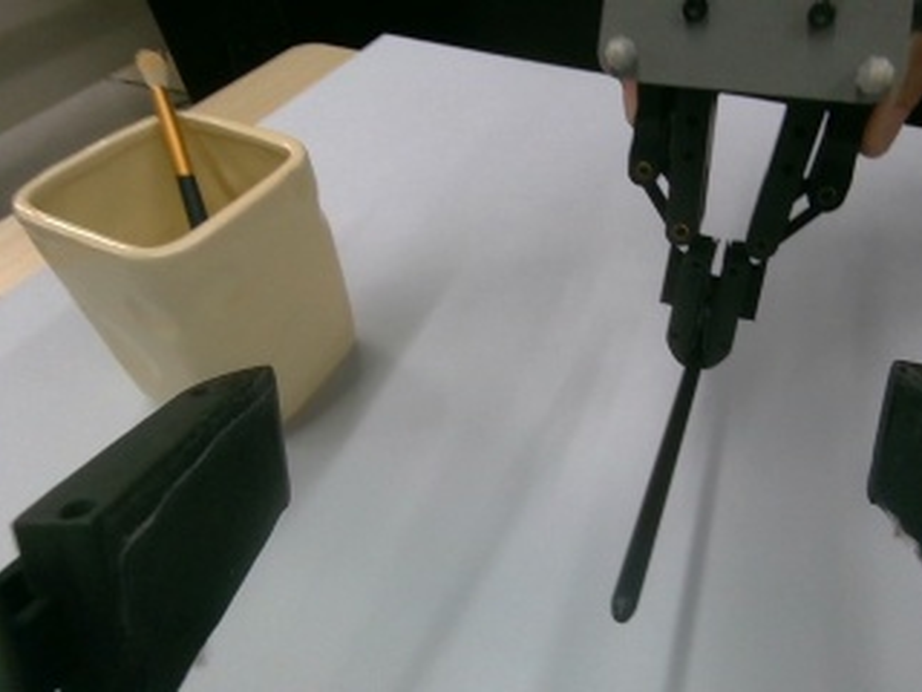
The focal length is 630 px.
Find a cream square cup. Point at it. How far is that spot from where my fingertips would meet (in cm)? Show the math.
Where the fingertips would meet: at (573, 382), depth: about 11.2 cm
Cream square cup: at (208, 301), depth: about 21.4 cm
Forward = object depth - fingertip depth = 21.4 - 11.2 = 10.2 cm
Right of the fingertips: about -11.6 cm
Down from the fingertips: about -2.2 cm
Straight-line distance = sqrt(forward^2 + right^2 + down^2) = sqrt(10.2^2 + (-11.6)^2 + (-2.2)^2) = 15.6 cm
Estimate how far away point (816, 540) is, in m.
0.246
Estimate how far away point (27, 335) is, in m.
0.322
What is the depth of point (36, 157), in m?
1.544
